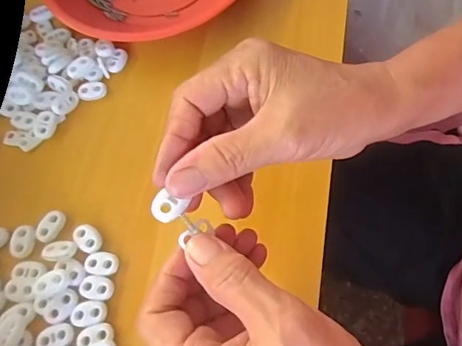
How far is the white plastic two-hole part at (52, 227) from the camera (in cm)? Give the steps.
Edge pixels: (60, 211), (40, 242)
Physical span ≈ 2.6 cm
Span in pixels = √((60 − 40)² + (242 − 211)²) = 37 px
Focal length ≈ 440 px
Distance from the camera = focal length × physical span / span in pixels = 440 × 2.6 / 37 = 30.9 cm
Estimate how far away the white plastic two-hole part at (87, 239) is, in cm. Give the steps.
Edge pixels: (72, 239), (102, 239)
Physical span ≈ 2.1 cm
Span in pixels = 102 − 72 = 30 px
Distance from the camera = focal length × physical span / span in pixels = 440 × 2.1 / 30 = 30.8 cm
